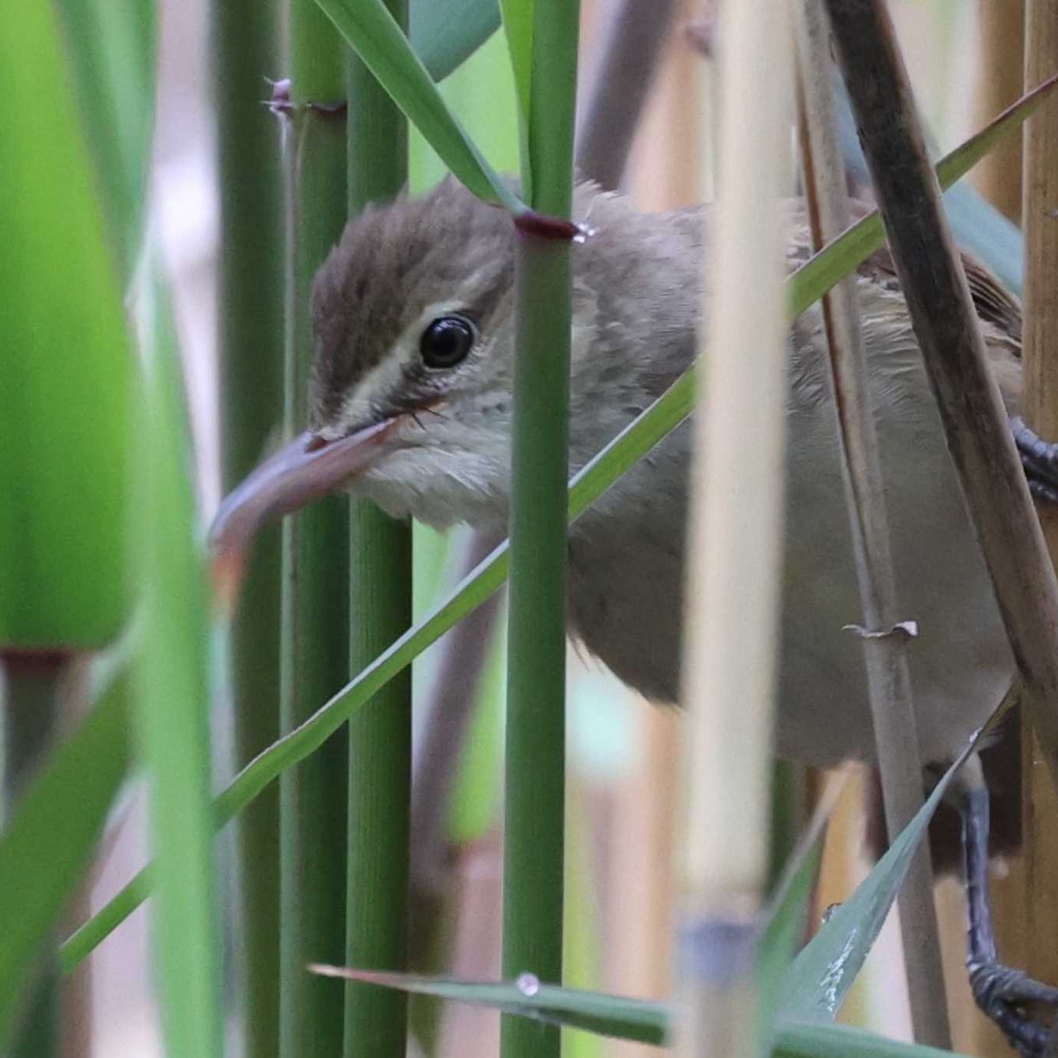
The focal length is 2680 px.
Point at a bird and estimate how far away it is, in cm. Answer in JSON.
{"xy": [632, 541], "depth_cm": 30.6}
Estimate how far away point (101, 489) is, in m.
0.19
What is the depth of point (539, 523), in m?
0.19
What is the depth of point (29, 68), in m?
0.19
